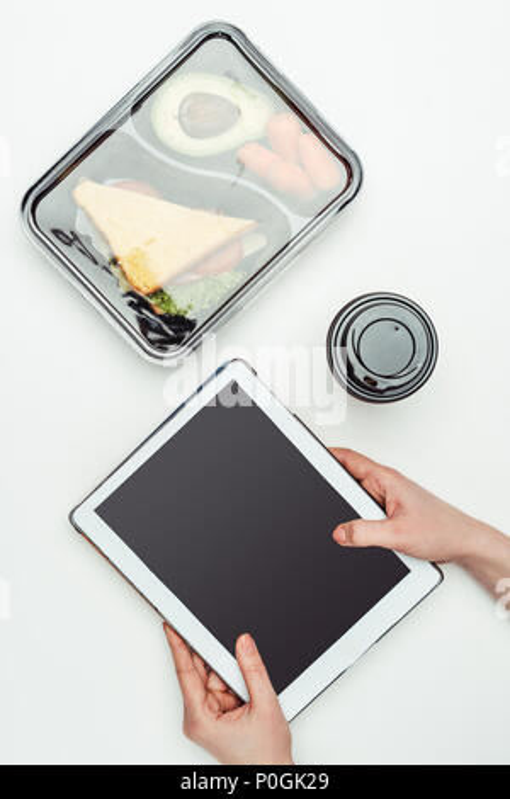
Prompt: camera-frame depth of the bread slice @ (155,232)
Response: Roughly 89.4 centimetres.

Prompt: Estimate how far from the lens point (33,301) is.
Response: Roughly 93.2 centimetres.

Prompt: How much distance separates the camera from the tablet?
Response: Roughly 90.8 centimetres.

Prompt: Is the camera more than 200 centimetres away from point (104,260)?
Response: No.

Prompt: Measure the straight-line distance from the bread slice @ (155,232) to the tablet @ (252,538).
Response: Roughly 25.3 centimetres.

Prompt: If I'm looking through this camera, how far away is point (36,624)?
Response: Roughly 93.6 centimetres.

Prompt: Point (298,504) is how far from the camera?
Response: Roughly 90.4 centimetres.

